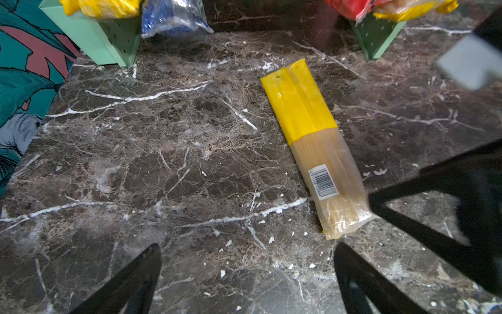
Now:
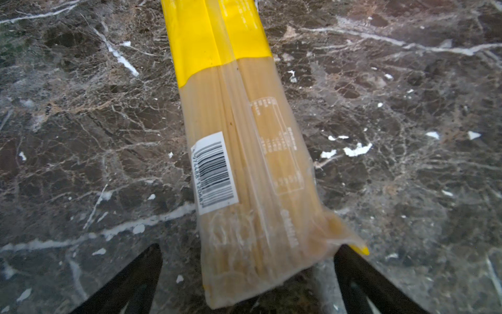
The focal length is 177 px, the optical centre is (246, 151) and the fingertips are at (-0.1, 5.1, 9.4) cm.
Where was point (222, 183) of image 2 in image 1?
[330, 186]
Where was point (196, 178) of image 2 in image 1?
[315, 184]
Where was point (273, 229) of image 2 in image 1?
[356, 204]
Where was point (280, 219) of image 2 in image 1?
[358, 200]
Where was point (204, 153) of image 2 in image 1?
[318, 173]
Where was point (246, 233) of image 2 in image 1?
[344, 206]
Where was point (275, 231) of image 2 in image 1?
[357, 205]
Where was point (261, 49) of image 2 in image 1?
[333, 123]
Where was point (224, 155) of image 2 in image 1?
[328, 174]
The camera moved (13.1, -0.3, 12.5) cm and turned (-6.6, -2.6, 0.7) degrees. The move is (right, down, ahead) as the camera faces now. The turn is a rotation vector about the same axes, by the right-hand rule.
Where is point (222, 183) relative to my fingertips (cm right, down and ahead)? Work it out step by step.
Match in image 1: (330, 186)
Lens distortion: small
Corrected for the turn = (330, 186) rotated by (6.6, 2.6, -0.7) degrees = (339, 165)
Shift in x = 339 - 222 = 117 px
Pixels from centre = 339 - 246 = 93 px
Depth = (focal length * move right - pixels from centre * move ahead) / shift = (177 * 13.1 - 93 * 12.5) / 117 = (2318.7 - 1162.5) / 117 = 1156.2 / 117 = 9.9 cm
Right of the camera = (x - centre x) * depth / focal length = (222 - 246) * 9.9 / 177 = -1.3 cm
Down from the camera = (y - centre y) * depth / focal length = (183 - 151) * 9.9 / 177 = 1.8 cm
Offset = (right, down, depth) - fingertips = (-1.3, 1.8, 9.9) - (-0.1, 5.1, 9.4) = (-1.2, -3.3, 0.5) cm
Between the fingers? no
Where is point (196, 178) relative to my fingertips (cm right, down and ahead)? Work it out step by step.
Match in image 1: (315, 184)
Lens distortion: small
Corrected for the turn = (315, 184) rotated by (6.6, 2.6, -0.7) degrees = (324, 163)
Shift in x = 324 - 196 = 128 px
Pixels from centre = 324 - 246 = 78 px
Depth = (focal length * move right - pixels from centre * move ahead) / shift = (177 * 13.1 - 78 * 12.5) / 128 = (2318.7 - 975) / 128 = 1343.7 / 128 = 10.5 cm
Right of the camera = (x - centre x) * depth / focal length = (196 - 246) * 10.5 / 177 = -3.0 cm
Down from the camera = (y - centre y) * depth / focal length = (178 - 151) * 10.5 / 177 = 1.6 cm
Offset = (right, down, depth) - fingertips = (-3.0, 1.6, 10.5) - (-0.1, 5.1, 9.4) = (-2.9, -3.5, 1.1) cm
Between the fingers? no
